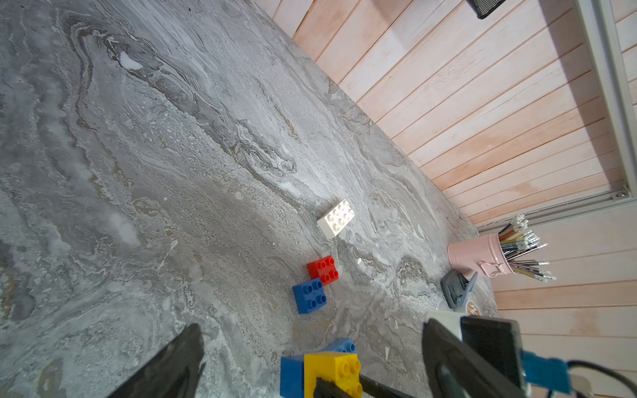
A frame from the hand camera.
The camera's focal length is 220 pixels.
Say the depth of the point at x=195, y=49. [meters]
0.307

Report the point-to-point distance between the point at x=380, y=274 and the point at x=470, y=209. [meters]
0.575

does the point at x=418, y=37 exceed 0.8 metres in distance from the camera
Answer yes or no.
No

